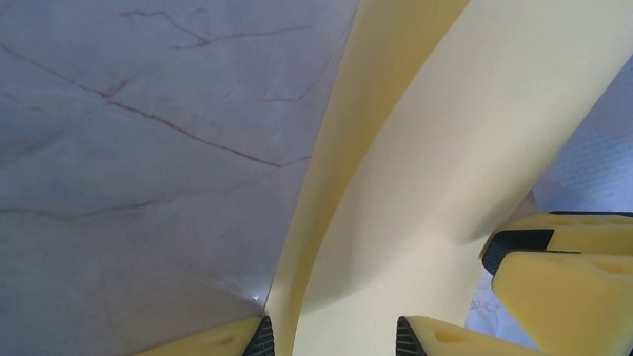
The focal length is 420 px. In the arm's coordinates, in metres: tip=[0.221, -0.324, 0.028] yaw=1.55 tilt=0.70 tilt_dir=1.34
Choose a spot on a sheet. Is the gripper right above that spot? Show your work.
Sheet: pixel (452, 136)
Going straight down, the gripper lands at: (310, 313)
Gap right in the picture ≈ 0.041 m
Gap up in the picture ≈ 0.035 m
Picture right, in the arm's axes = (cos(yaw), sin(yaw)) = (cos(1.55), sin(1.55)) = (0.021, 1.000)
Picture up, in the arm's axes = (-sin(yaw), cos(yaw)) = (-1.000, 0.021)
Move = gap right × picture right + gap up × picture up = 0.041 × (0.021, 1.000) + 0.035 × (-1.000, 0.021) = (-0.034, 0.042) m
New position = tip + move = (0.221, -0.324) + (-0.034, 0.042) = (0.187, -0.282) m
Length of the move = √((-0.034)² + 0.042²) = 0.054 m
Lined up (within 0.02 m)? 0.054 ≥ 0.02, so no
